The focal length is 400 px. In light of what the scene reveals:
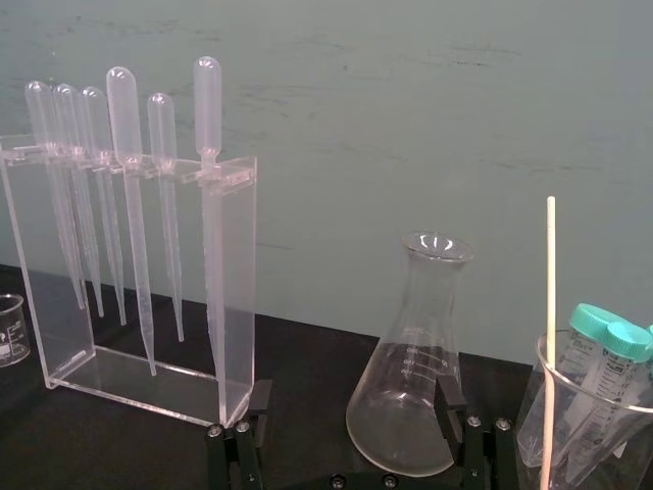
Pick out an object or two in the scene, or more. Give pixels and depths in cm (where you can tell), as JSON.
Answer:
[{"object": "conical flask", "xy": [403, 408], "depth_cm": 24.8}, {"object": "beaker", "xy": [591, 407]}]

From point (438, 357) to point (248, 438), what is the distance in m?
0.137

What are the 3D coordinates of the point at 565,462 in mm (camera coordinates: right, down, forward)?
(140, 126, 237)

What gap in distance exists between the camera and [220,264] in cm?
22.9

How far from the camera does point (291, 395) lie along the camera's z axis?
32.0 cm

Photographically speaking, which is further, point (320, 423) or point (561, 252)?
point (561, 252)

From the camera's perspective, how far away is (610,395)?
216mm

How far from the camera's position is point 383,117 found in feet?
1.897

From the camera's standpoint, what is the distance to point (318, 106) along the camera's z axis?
23.42 inches

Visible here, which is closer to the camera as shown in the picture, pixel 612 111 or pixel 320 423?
pixel 320 423

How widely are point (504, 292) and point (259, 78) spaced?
49.7cm

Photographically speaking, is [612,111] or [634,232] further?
[634,232]

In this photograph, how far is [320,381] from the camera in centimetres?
33.8

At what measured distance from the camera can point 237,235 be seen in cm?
24.2

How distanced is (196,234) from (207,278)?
1.479ft

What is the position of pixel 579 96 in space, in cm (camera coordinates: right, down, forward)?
(32.0, -20.0, 51.2)

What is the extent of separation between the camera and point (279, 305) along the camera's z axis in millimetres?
728

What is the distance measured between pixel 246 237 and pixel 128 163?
8.0 centimetres
